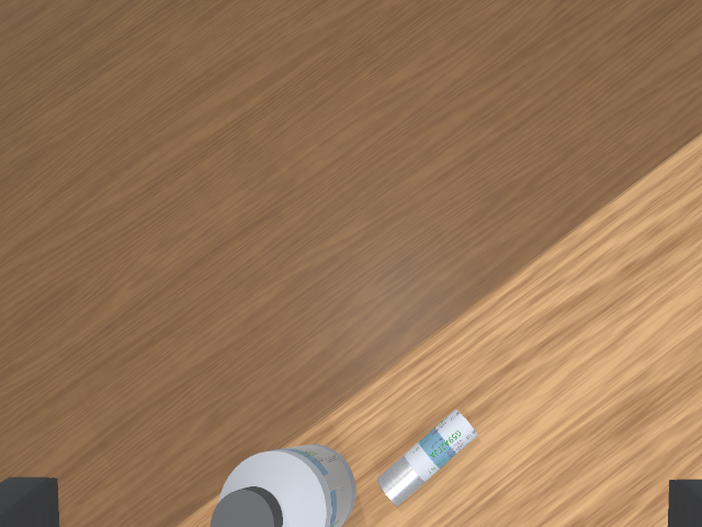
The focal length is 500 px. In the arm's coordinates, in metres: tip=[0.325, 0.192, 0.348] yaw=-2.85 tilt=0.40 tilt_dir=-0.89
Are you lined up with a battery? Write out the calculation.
Battery: at (427, 457)
Going straight down, the gripper lands at: (421, 448)
Error right in the image ~ 0.004 m
Error up in the image ~ -0.005 m
Image right, in the arm's axes = (cos(yaw), sin(yaw)) = (cos(-2.85), sin(-2.85)) = (-0.958, -0.287)
Image up, in the arm's axes = (-sin(yaw), cos(yaw)) = (0.287, -0.958)
Move = error right * image right + error up * image up = 0.004 * (-0.958, -0.287) + (-0.005) * (0.287, -0.958) = (-0.005, 0.004) m
Target = tip + move = (0.325, 0.192) + (-0.005, 0.004) = (0.320, 0.196) m
Distance to move = sqrt((-0.005)**2 + 0.004**2) = 0.006 m
Lined up (within 0.02 m)? 0.006 < 0.02, so yes
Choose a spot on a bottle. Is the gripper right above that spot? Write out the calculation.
Bottle: at (287, 490)
Going straight down, the gripper lands at: (421, 448)
Error right in the image ~ -0.062 m
Error up in the image ~ -0.016 m
Image right, in the arm's axes = (cos(yaw), sin(yaw)) = (cos(-2.85), sin(-2.85)) = (-0.958, -0.287)
Image up, in the arm's axes = (-sin(yaw), cos(yaw)) = (0.287, -0.958)
Move = error right * image right + error up * image up = -0.062 * (-0.958, -0.287) + (-0.016) * (0.287, -0.958) = (0.055, 0.033) m
Target = tip + move = (0.325, 0.192) + (0.055, 0.033) = (0.380, 0.225) m
Distance to move = sqrt(0.055**2 + 0.033**2) = 0.064 m
Lined up (within 0.02 m)? 0.064 >= 0.02, so no
